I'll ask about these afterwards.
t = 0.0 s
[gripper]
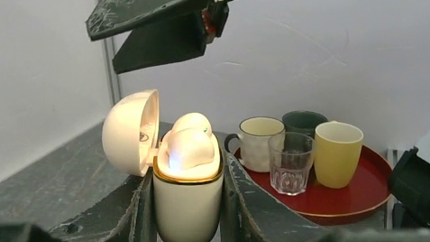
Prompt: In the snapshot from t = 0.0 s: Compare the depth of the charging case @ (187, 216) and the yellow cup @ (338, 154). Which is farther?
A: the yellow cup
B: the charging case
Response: A

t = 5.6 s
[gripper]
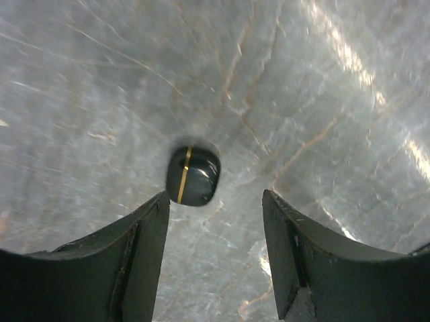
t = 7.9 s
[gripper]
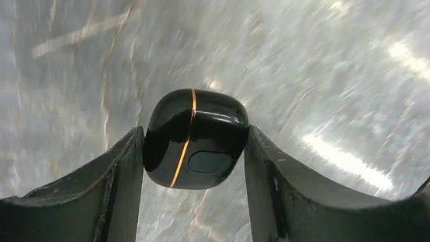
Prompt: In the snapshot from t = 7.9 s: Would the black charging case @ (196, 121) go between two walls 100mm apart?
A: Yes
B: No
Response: A

